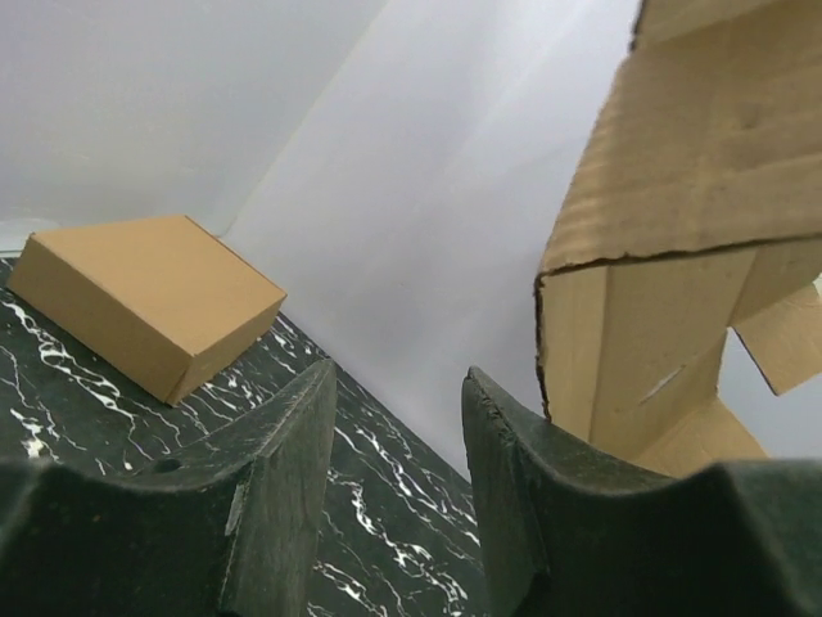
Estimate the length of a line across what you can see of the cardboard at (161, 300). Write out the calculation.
Real span: about 21.0 cm
Endpoints: (66, 229), (236, 355)
Span in the image = sqrt((236 - 66)^2 + (355 - 229)^2) = 212 px
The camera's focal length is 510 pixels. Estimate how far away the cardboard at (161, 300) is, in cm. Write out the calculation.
Distance = focal length * real span / span in the image = 510 * 21.0 / 212 = 50.5 cm
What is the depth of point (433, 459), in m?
0.74
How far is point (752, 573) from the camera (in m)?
0.03
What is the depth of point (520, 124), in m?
0.73
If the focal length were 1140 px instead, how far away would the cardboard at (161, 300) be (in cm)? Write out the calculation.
Distance = focal length * real span / span in the image = 1140 * 21.0 / 212 = 112.9 cm
